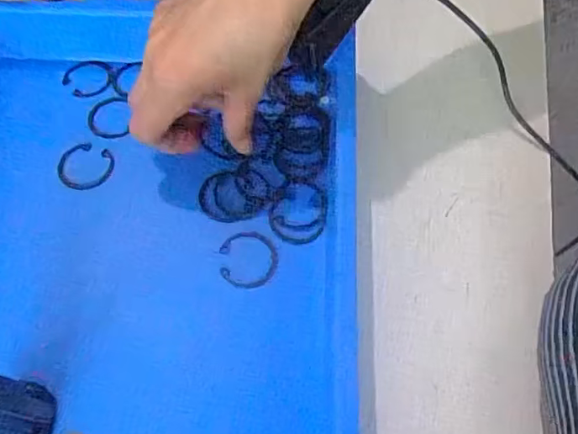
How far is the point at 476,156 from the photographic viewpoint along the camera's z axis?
0.363 metres

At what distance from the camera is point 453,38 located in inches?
15.87

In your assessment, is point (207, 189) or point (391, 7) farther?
point (391, 7)

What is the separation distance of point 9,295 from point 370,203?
22.6cm

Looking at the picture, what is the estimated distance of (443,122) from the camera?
38.3cm

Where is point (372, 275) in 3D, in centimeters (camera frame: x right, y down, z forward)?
(5.1, 3.6, 32.1)

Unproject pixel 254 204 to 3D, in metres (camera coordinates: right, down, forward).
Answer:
(-0.022, -0.008, 0.336)

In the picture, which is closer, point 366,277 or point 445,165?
point 366,277

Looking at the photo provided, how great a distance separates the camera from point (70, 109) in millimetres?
370

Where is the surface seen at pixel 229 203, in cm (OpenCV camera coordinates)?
(-3.8, -0.8, 33.5)

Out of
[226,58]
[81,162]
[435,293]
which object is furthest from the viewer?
[81,162]

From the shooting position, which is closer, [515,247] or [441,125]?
[515,247]

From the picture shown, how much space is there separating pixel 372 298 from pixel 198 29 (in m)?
0.181

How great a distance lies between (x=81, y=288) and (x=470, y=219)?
246 mm

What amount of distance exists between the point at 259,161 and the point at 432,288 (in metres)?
0.139

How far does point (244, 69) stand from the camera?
0.929ft

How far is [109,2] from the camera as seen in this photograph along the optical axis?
0.367 metres

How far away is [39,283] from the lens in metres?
0.308

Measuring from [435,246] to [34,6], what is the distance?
32.0cm

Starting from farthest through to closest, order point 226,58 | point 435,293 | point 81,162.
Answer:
point 81,162 → point 435,293 → point 226,58

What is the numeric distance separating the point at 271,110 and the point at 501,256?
182 mm

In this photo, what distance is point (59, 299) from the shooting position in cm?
30.4

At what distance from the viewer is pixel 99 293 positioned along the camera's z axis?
307 millimetres
